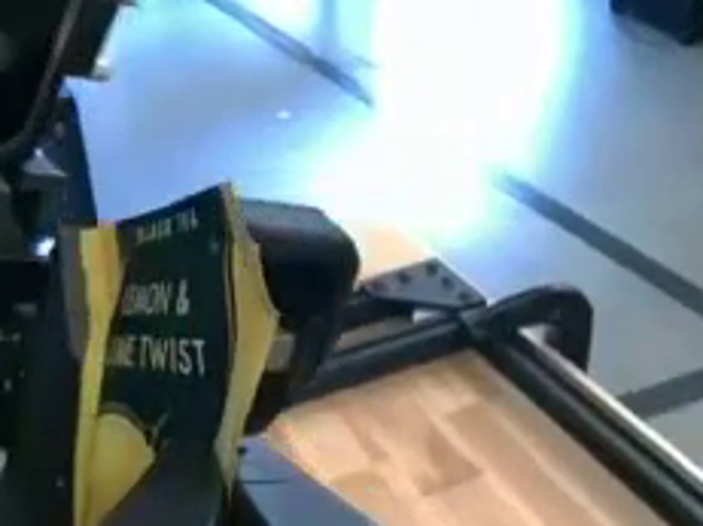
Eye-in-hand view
> Straight-line distance, point (555,326) to the yellow tea packet at (162,375)?
1: 0.4m
2: 0.6m
2: 0.6m
> What margin of depth does point (190,168) have over the yellow tea packet at (162,375)?
1: 0.3m
2: 1.3m
3: 2.7m
4: 0.7m
3: 2.7m
> how far between point (275,74) and point (646,232)
1: 2.3m
2: 1.5m
3: 5.3m
4: 3.5m
2: 1.5m
> distance camera point (467,384)
1: 0.1m
2: 0.2m
3: 0.6m
4: 0.4m
3: 0.6m
> How far apart are point (190,168) and point (159,512) in real space, point to point?
1: 1.8m
2: 4.4m
3: 6.8m
4: 2.8m
4: 2.8m
> between point (555,326) and point (311,141) which is further from camera
1: point (555,326)
2: point (311,141)
2: point (311,141)
